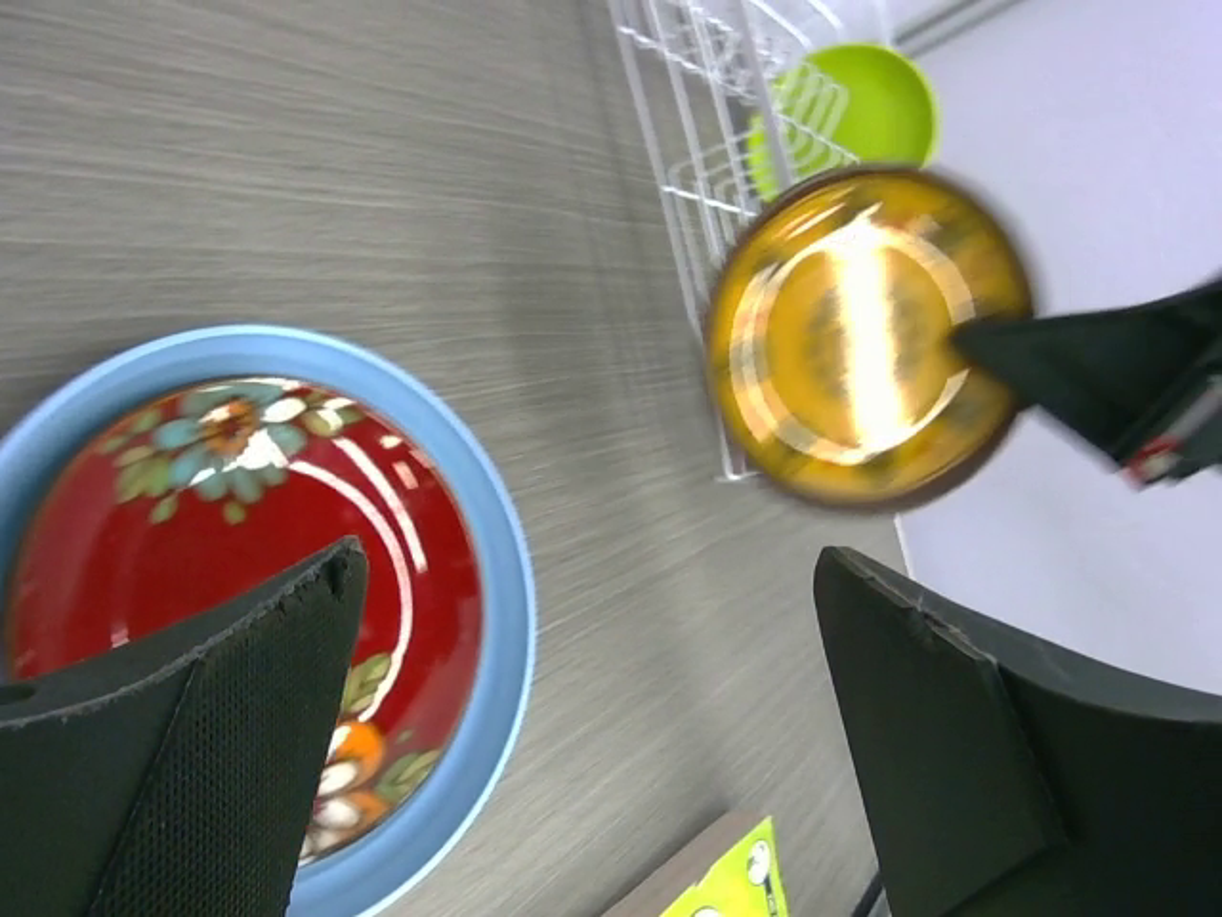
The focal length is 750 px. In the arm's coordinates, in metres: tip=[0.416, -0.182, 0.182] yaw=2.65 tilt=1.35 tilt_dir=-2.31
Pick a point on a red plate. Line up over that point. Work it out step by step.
Red plate: at (231, 478)
Going straight down, the gripper lands at: (242, 633)
Error right in the image ≈ -0.017 m
Error up in the image ≈ 0.047 m
Image right, in the arm's axes = (cos(yaw), sin(yaw)) = (cos(2.65), sin(2.65)) = (-0.882, 0.472)
Image up, in the arm's axes = (-sin(yaw), cos(yaw)) = (-0.472, -0.882)
Move = error right * image right + error up * image up = -0.017 * (-0.882, 0.472) + 0.047 * (-0.472, -0.882) = (-0.007, -0.049) m
Goal = tip + move = (0.416, -0.182) + (-0.007, -0.049) = (0.409, -0.231) m
Length of the move = sqrt((-0.007)^2 + (-0.049)^2) = 0.049 m
Lined up before the move (within 0.02 m)? 0.049 >= 0.02, so no
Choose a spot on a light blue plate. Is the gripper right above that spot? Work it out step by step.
Light blue plate: at (363, 877)
Going straight down, the gripper lands at: (242, 633)
Error right in the image ≈ 0.044 m
Error up in the image ≈ -0.078 m
Image right, in the arm's axes = (cos(yaw), sin(yaw)) = (cos(2.65), sin(2.65)) = (-0.882, 0.472)
Image up, in the arm's axes = (-sin(yaw), cos(yaw)) = (-0.472, -0.882)
Move = error right * image right + error up * image up = 0.044 * (-0.882, 0.472) + (-0.078) * (-0.472, -0.882) = (-0.002, 0.090) m
Goal = tip + move = (0.416, -0.182) + (-0.002, 0.090) = (0.414, -0.092) m
Length of the move = sqrt((-0.002)^2 + 0.090^2) = 0.090 m
Lined up (within 0.02 m)? 0.090 >= 0.02, so no
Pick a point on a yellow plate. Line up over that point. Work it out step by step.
Yellow plate: at (846, 392)
Going straight down, the gripper lands at: (242, 633)
Error right in the image ≈ 0.189 m
Error up in the image ≈ 0.110 m
Image right, in the arm's axes = (cos(yaw), sin(yaw)) = (cos(2.65), sin(2.65)) = (-0.882, 0.472)
Image up, in the arm's axes = (-sin(yaw), cos(yaw)) = (-0.472, -0.882)
Move = error right * image right + error up * image up = 0.189 * (-0.882, 0.472) + 0.110 * (-0.472, -0.882) = (-0.219, -0.008) m
Goal = tip + move = (0.416, -0.182) + (-0.219, -0.008) = (0.197, -0.190) m
Length of the move = sqrt((-0.219)^2 + (-0.008)^2) = 0.219 m
Lined up before the move (within 0.02 m)? 0.219 >= 0.02, so no
